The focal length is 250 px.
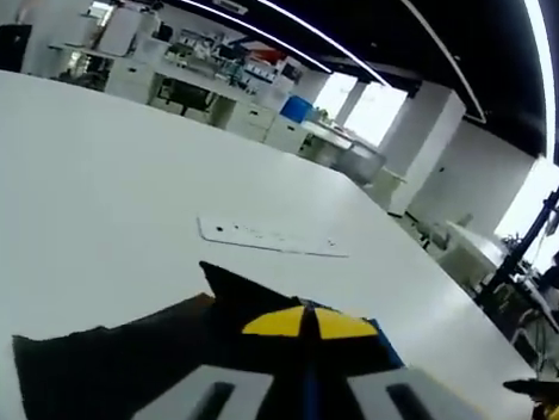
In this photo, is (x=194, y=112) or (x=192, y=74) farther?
(x=194, y=112)

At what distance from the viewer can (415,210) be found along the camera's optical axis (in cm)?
484.7

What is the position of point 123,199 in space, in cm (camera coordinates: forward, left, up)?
(31.2, 22.6, 1.3)

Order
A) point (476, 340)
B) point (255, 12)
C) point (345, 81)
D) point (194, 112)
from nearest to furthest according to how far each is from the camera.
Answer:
point (476, 340) → point (194, 112) → point (255, 12) → point (345, 81)

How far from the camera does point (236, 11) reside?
180.41 inches

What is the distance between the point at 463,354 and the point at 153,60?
2470 mm

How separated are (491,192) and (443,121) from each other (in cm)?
170.7

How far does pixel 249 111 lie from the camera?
2.150m

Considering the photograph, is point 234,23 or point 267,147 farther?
point 234,23

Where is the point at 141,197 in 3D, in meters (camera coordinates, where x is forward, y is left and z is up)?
(0.337, 0.208, 0.017)

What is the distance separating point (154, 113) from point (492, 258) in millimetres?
2590

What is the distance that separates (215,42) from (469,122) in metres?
6.355

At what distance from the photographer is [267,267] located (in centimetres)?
34.7

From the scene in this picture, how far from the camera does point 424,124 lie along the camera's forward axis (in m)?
3.749

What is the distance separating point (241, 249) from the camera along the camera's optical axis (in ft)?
1.166

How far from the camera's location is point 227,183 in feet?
1.684

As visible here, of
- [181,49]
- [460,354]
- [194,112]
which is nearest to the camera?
[460,354]

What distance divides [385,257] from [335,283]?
0.792ft

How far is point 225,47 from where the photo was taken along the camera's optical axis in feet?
16.841

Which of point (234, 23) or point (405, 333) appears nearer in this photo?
point (405, 333)

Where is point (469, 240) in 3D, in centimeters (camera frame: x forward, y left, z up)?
(171.7, -162.5, -27.7)

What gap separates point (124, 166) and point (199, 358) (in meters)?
0.351

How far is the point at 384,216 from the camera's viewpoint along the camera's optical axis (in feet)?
2.865
